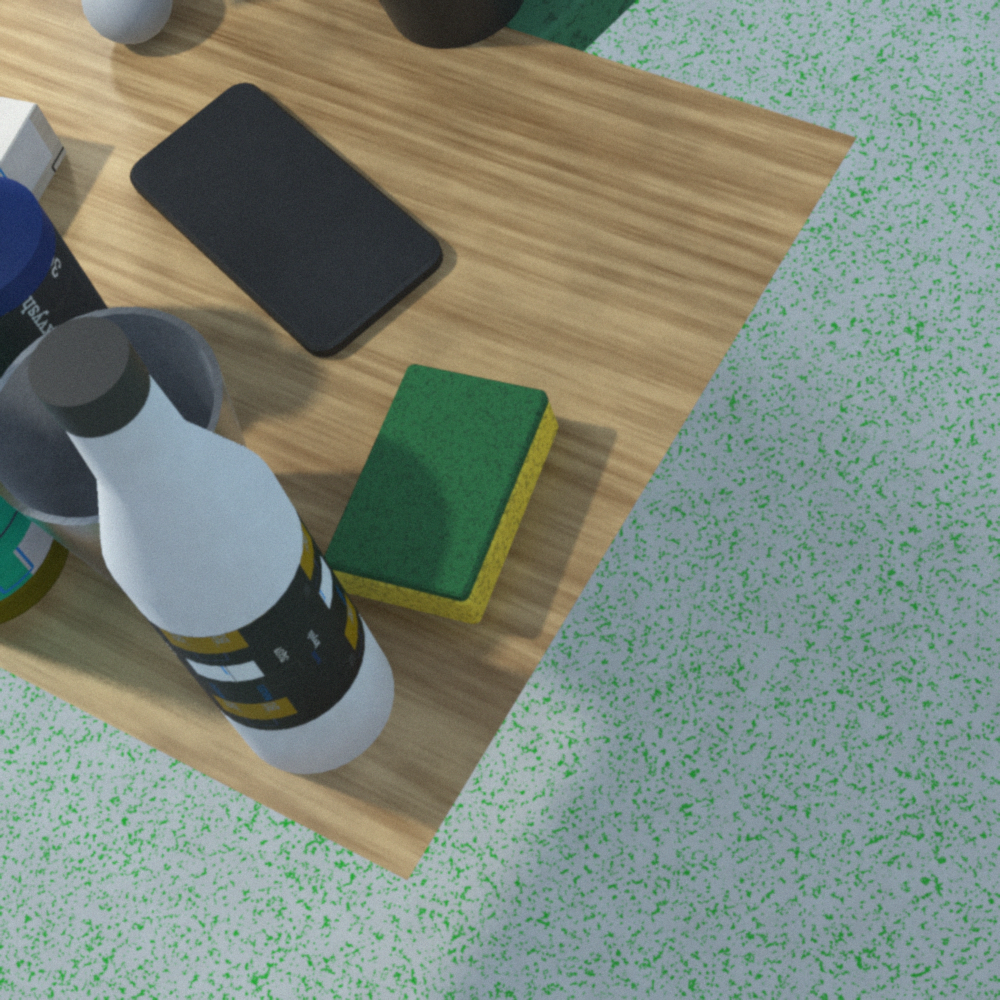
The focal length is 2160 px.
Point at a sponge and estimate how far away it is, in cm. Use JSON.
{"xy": [443, 492], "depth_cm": 80.3}
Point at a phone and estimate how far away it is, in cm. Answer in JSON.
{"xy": [286, 219], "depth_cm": 90.7}
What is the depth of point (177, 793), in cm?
170.2
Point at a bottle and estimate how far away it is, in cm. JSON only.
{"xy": [216, 558], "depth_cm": 66.1}
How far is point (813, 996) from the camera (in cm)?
151.4
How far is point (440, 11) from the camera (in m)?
0.92
